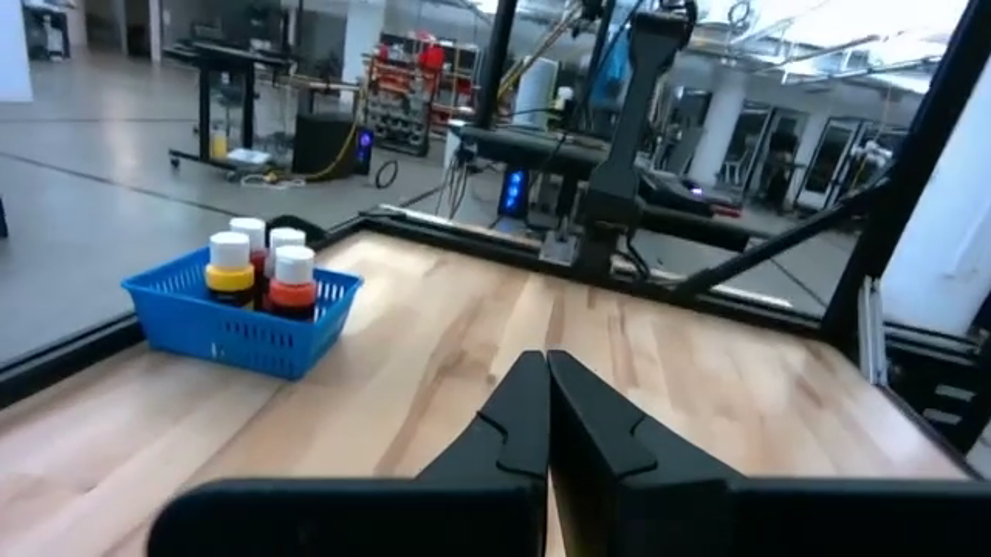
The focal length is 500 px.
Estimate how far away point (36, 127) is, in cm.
418.5
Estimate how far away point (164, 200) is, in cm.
325.7
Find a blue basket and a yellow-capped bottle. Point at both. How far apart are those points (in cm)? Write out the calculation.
Blue basket: at (211, 331), depth: about 37.7 cm
Yellow-capped bottle: at (228, 269), depth: about 37.5 cm
Difference across the image: about 4.9 cm
Depth difference = 37.7 - 37.5 = 0.2 cm
Distance = sqrt(difference across the image^2 + depth difference^2) = sqrt(4.9^2 + 0.2^2) = 4.9 cm
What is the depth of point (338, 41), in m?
4.987
